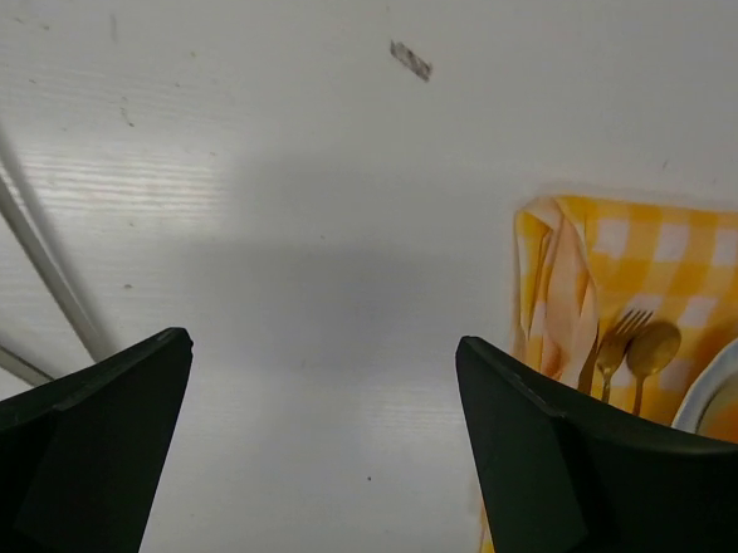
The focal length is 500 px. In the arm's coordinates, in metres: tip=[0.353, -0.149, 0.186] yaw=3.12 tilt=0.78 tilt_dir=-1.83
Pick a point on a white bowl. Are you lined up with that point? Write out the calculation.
White bowl: at (727, 363)
Going straight down, the gripper lands at: (271, 279)
Gap right in the picture ≈ 0.316 m
Gap up in the picture ≈ -0.059 m
Picture right, in the arm's axes = (cos(yaw), sin(yaw)) = (cos(3.12), sin(3.12)) = (-1.000, 0.022)
Picture up, in the arm's axes = (-sin(yaw), cos(yaw)) = (-0.022, -1.000)
Move = gap right × picture right + gap up × picture up = 0.316 × (-1.000, 0.022) + (-0.059) × (-0.022, -1.000) = (-0.315, 0.066) m
New position = tip + move = (0.353, -0.149) + (-0.315, 0.066) = (0.038, -0.083) m
Length of the move = √((-0.315)² + 0.066²) = 0.322 m
Lined up (within 0.02 m)? 0.322 ≥ 0.02, so no
